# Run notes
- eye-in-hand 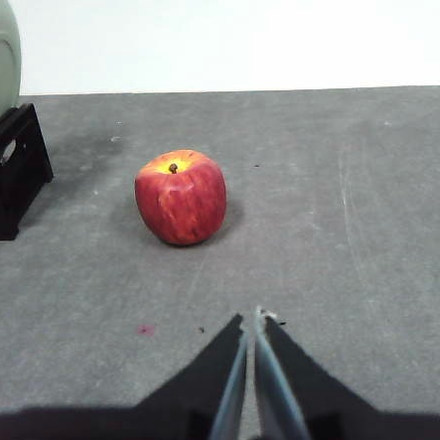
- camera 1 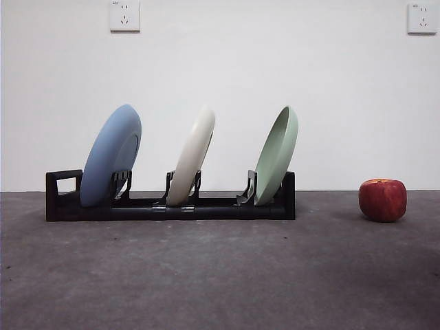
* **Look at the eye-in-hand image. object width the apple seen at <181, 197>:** 7cm
